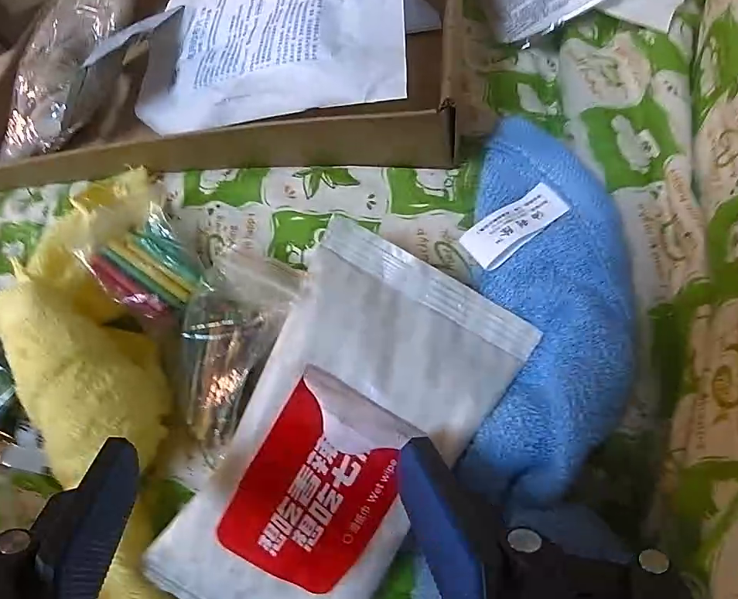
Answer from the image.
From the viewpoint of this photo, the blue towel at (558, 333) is 13.3 centimetres away.
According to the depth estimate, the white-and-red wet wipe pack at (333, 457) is 12.4 centimetres from the camera.
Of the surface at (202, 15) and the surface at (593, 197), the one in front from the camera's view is the surface at (593, 197).
